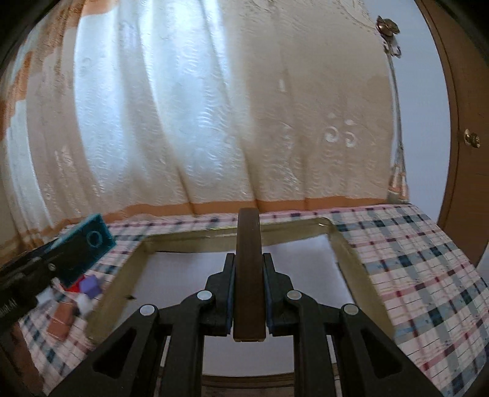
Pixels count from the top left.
In order to be centred horizontally, the purple block near (94, 291) would have to be shifted to the right.
Against the dark brown bar near (248, 261), in depth from the camera, the purple block near (94, 291) is farther.
Which way the dark brown bar near (248, 261) moves to reach the purple block near (94, 291), left or right in the image: left.
